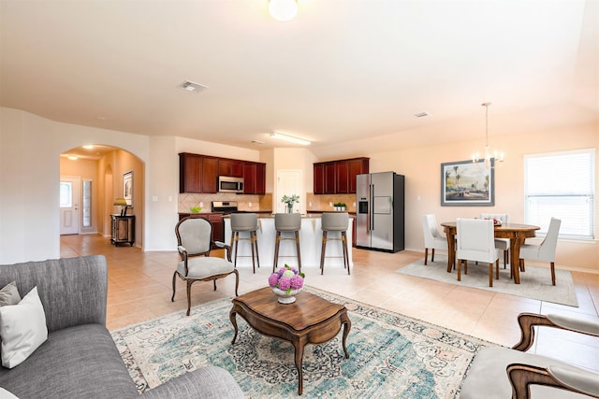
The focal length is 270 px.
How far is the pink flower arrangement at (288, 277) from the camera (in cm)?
203.7
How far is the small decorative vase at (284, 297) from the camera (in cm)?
206.5
